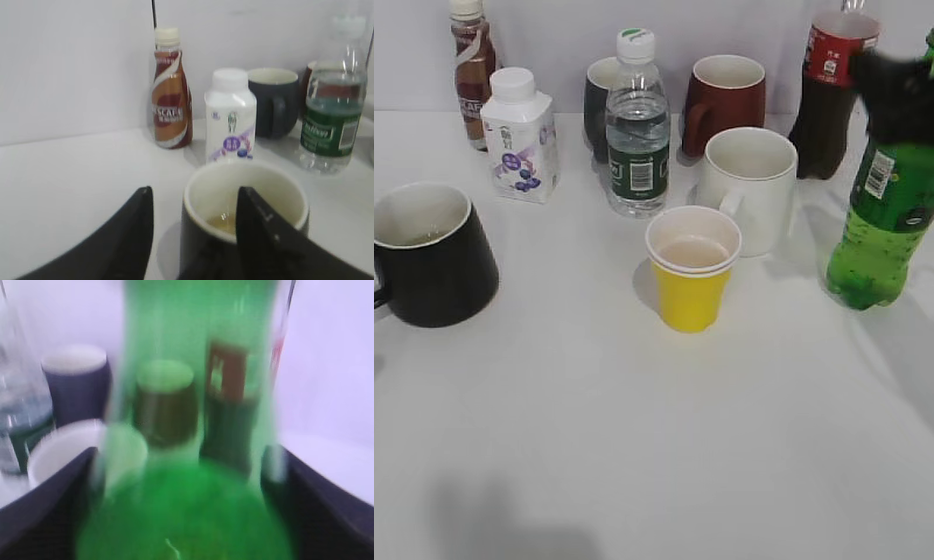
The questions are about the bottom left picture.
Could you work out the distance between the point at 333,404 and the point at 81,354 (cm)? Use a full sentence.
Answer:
The distance separating the point at 333,404 and the point at 81,354 is roughly 40.6 centimetres.
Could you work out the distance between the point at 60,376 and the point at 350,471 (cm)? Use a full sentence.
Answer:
The distance separating the point at 60,376 and the point at 350,471 is roughly 42.0 centimetres.
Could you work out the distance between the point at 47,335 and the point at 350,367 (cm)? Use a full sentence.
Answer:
The distance separating the point at 47,335 and the point at 350,367 is roughly 49.3 centimetres.
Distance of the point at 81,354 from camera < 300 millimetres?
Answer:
no
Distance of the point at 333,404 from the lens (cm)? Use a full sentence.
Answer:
From the lens, the point at 333,404 is about 45.4 centimetres away.
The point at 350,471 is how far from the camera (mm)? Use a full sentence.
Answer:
The depth of the point at 350,471 is 404 millimetres.
